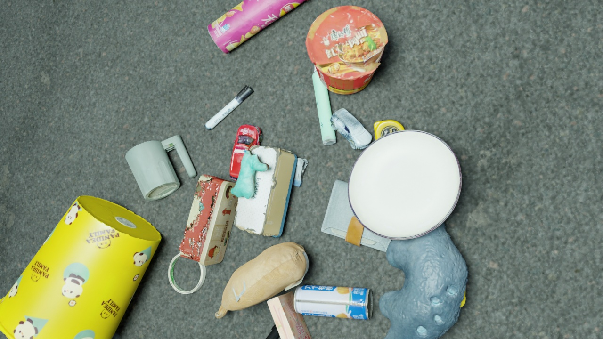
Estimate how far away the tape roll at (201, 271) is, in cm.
90.6
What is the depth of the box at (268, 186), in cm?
83.2
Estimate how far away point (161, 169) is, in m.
0.89
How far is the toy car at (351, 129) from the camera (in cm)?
80.3
